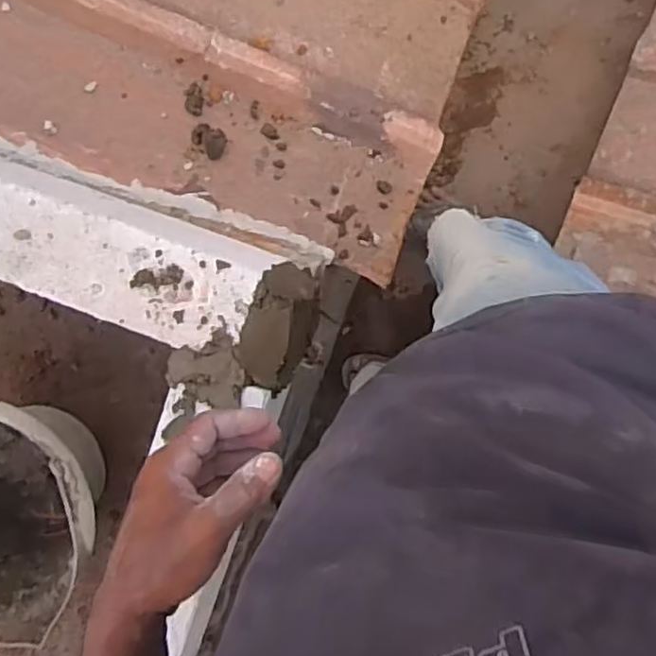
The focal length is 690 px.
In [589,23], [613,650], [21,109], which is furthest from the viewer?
[589,23]

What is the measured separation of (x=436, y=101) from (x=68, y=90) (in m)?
0.558

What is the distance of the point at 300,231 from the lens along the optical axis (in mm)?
1040

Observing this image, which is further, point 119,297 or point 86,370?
point 86,370

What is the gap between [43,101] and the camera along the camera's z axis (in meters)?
0.984

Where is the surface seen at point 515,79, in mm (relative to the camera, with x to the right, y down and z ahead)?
(348, -463, 1277)

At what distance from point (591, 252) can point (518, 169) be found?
25.6 cm

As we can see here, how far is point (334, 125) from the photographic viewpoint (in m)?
1.022

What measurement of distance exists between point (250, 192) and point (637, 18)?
797 millimetres

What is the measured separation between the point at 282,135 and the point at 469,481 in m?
0.804

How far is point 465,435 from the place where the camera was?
0.374 m

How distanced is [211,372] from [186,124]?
1.651 feet

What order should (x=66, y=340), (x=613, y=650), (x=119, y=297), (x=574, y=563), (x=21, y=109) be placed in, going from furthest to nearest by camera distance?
(x=21, y=109), (x=66, y=340), (x=119, y=297), (x=574, y=563), (x=613, y=650)

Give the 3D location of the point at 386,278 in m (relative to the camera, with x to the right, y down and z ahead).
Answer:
(0.087, -0.077, 1.052)

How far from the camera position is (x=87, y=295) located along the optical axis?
0.672 m

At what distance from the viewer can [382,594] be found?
280 mm

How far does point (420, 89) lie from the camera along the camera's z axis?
1.046m

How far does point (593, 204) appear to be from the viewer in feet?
3.676

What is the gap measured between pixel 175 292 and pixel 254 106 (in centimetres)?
47.7

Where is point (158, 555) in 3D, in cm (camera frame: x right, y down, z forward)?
(-10.2, 13.5, 42.2)

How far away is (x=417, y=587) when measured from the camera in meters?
0.273

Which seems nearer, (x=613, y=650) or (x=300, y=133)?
(x=613, y=650)

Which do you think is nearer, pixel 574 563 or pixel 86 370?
pixel 574 563
